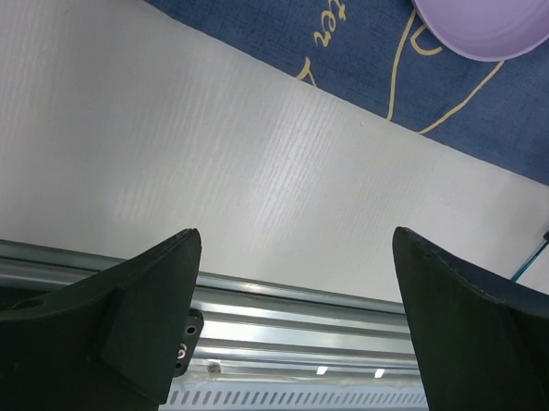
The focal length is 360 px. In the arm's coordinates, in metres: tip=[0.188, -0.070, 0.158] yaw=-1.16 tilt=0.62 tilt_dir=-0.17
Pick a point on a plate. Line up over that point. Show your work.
Plate: pixel (493, 14)
Where the gripper would land: (228, 151)
Error right in the image ≈ 0.230 m
Error up in the image ≈ 0.100 m
Image right, in the arm's axes = (cos(yaw), sin(yaw)) = (cos(-1.16), sin(-1.16)) = (0.399, -0.917)
Image up, in the arm's axes = (-sin(yaw), cos(yaw)) = (0.917, 0.399)
Move = error right × image right + error up × image up = 0.230 × (0.399, -0.917) + 0.100 × (0.917, 0.399) = (0.183, -0.171) m
Target = tip + move = (0.188, -0.070) + (0.183, -0.171) = (0.371, -0.241) m
Distance to move = √(0.183² + (-0.171)²) = 0.250 m
Lined up before moving (within 0.02 m)? 0.250 ≥ 0.02, so no
